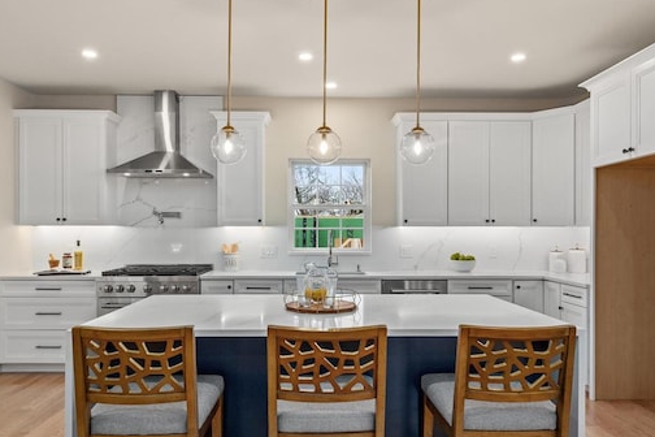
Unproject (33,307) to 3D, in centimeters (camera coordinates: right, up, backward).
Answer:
(-270, -82, -480)

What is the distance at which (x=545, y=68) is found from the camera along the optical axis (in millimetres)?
4611

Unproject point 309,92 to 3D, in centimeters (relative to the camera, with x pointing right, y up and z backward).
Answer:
(-18, 125, -535)

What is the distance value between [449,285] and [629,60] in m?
2.30

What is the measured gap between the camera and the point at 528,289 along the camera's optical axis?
16.1 ft

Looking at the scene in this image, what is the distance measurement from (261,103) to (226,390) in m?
3.64

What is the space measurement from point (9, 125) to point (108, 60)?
146cm

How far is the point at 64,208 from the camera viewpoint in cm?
514

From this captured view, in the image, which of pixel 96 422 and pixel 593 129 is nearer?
pixel 96 422

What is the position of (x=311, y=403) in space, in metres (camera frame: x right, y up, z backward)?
(-0.07, -0.74, -2.10)

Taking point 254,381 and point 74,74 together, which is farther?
point 74,74

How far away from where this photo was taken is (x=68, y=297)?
481cm

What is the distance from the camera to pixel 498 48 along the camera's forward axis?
4138 millimetres

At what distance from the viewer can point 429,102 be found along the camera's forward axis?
557cm

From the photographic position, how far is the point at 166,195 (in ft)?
18.1

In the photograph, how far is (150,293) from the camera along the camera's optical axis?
475cm

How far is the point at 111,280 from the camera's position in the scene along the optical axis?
4.77 meters

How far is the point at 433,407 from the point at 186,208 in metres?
3.87

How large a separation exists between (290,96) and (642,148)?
3224mm

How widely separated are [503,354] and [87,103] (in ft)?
16.4

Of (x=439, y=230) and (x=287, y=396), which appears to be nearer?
(x=287, y=396)

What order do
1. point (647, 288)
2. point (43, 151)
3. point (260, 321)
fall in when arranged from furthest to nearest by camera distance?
point (43, 151) → point (647, 288) → point (260, 321)

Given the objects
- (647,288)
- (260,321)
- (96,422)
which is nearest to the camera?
(96,422)
